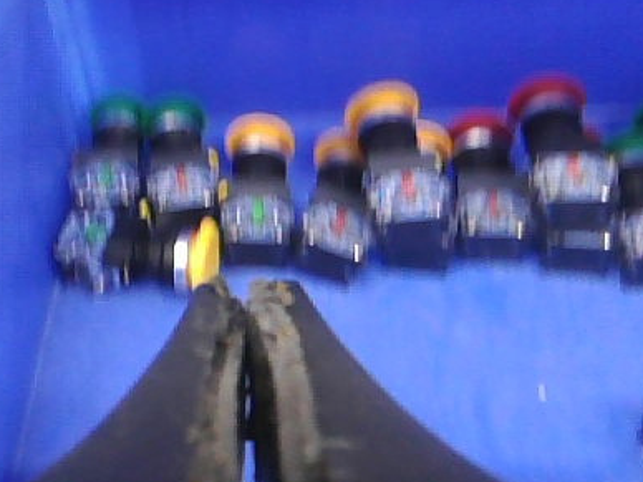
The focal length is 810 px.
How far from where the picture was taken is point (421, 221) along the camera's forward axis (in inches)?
15.30

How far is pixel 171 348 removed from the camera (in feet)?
0.337

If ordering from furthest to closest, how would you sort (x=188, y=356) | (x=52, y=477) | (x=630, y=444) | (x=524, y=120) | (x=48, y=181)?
(x=524, y=120)
(x=48, y=181)
(x=630, y=444)
(x=188, y=356)
(x=52, y=477)

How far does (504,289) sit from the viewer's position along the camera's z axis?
419 mm

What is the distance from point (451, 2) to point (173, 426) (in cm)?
38.9

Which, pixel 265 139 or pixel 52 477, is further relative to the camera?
pixel 265 139

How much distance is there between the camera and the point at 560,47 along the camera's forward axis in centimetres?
46.1

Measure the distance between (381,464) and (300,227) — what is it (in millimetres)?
339

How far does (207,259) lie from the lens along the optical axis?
39.8 centimetres

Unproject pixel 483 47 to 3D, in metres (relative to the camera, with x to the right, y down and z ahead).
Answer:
(0.090, -0.108, 0.457)

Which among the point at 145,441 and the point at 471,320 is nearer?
the point at 145,441

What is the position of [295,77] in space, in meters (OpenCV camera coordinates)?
(-0.014, -0.094, 0.462)

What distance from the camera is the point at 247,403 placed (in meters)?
0.114

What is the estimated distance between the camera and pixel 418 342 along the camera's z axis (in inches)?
15.72

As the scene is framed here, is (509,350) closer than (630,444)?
No

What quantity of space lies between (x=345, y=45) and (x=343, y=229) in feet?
0.367

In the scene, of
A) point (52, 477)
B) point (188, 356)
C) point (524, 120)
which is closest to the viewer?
point (52, 477)

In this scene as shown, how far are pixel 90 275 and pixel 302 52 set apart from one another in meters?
0.170

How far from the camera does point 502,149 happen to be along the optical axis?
441 millimetres

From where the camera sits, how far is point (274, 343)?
10.3cm

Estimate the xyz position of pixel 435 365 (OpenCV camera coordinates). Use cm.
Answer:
(5.1, 5.6, 39.0)

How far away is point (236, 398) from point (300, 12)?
1.186 ft

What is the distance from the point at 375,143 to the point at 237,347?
308 mm
